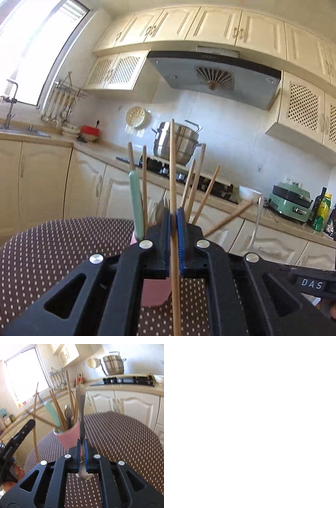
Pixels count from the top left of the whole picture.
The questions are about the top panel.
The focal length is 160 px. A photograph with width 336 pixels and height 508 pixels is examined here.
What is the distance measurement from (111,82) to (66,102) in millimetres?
546

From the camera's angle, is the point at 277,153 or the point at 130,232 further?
the point at 277,153

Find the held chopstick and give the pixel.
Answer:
(174, 181)

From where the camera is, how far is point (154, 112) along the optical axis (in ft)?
4.75

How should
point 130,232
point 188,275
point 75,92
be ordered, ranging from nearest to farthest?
point 188,275 < point 130,232 < point 75,92

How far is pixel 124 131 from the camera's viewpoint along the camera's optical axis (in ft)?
5.17

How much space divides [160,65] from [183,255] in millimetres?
1236

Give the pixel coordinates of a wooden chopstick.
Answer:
[172,168]

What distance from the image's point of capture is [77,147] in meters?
1.03

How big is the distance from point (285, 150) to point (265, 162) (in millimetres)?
213

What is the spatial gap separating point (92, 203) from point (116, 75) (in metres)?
1.14

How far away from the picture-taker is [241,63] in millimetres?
694

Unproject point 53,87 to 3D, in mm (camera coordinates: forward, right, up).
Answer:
(1107, -1121, 796)

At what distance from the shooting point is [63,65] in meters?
1.09

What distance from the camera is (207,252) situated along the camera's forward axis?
7.3 centimetres

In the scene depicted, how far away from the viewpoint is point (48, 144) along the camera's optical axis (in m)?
0.85

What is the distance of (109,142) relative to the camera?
1647 mm

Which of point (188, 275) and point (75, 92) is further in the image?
point (75, 92)

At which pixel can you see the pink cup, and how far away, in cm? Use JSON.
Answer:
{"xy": [156, 292], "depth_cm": 16.3}

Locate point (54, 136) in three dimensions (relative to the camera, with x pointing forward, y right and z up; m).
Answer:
(1.045, -0.933, 0.269)
